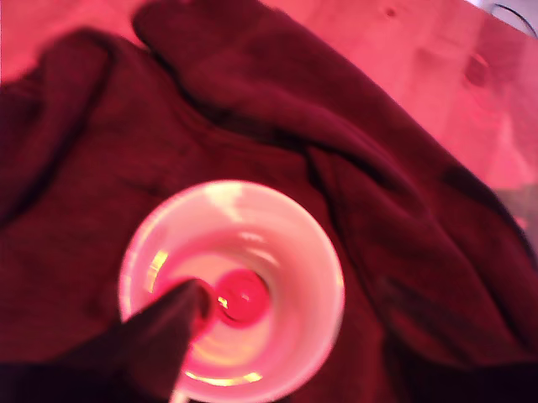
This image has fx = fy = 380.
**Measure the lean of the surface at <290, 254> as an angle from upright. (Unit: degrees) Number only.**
16

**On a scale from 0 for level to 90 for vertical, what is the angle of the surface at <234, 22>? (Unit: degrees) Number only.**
9

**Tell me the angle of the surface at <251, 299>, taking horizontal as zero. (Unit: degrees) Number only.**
3

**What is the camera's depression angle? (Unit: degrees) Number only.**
64

